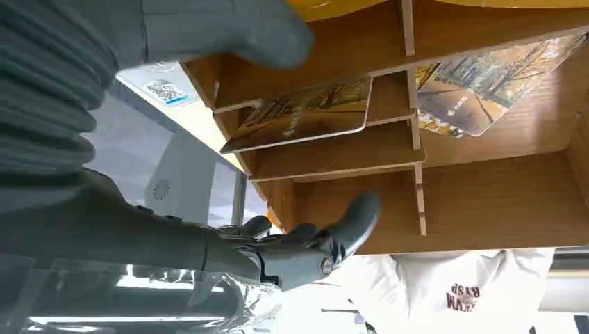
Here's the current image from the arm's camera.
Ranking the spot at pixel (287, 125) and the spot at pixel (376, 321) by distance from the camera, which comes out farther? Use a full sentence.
Comparing how far the spot at pixel (287, 125) and the spot at pixel (376, 321) are from the camera, the farther is the spot at pixel (376, 321).

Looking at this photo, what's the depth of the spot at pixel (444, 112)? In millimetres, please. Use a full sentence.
Measured from the camera, the spot at pixel (444, 112) is 195 millimeters away.

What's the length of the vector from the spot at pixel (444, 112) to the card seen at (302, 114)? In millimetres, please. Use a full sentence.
The straight-line distance between the spot at pixel (444, 112) and the card seen at (302, 114) is 118 millimeters.

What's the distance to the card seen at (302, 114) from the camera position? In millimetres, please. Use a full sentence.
The distance from the camera to the card seen at (302, 114) is 126 millimeters.

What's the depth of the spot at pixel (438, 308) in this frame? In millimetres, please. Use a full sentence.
Relative to the camera, the spot at pixel (438, 308) sits at a depth of 730 millimeters.

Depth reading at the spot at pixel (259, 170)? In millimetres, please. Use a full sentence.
Measured from the camera, the spot at pixel (259, 170) is 197 millimeters away.

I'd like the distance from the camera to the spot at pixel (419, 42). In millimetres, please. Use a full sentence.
In this image, the depth of the spot at pixel (419, 42) is roughly 131 millimeters.

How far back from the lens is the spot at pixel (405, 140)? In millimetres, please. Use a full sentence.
Relative to the camera, the spot at pixel (405, 140) sits at a depth of 169 millimeters.

